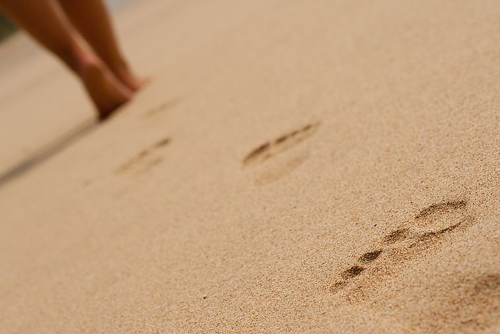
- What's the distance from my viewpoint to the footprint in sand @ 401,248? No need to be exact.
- 498 mm, roughly.
